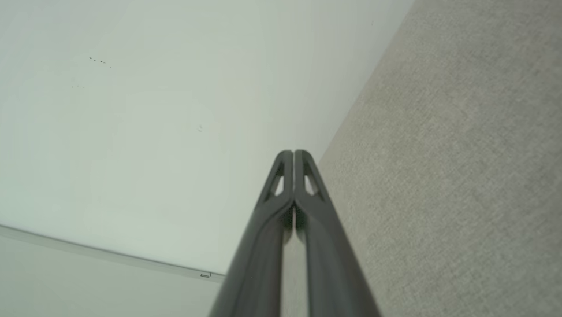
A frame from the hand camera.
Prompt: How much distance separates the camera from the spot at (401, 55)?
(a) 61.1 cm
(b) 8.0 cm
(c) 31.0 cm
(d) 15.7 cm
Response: (c) 31.0 cm

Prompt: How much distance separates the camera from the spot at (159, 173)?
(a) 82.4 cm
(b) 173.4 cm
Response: (a) 82.4 cm

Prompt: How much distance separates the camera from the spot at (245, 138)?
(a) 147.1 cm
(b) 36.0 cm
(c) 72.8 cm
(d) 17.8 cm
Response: (c) 72.8 cm

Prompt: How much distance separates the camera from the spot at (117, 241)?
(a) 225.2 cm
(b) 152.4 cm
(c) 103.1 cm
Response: (c) 103.1 cm

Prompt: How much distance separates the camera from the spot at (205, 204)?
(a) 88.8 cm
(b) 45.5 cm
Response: (a) 88.8 cm

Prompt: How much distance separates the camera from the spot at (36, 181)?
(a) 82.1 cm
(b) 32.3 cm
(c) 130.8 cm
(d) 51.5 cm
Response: (a) 82.1 cm

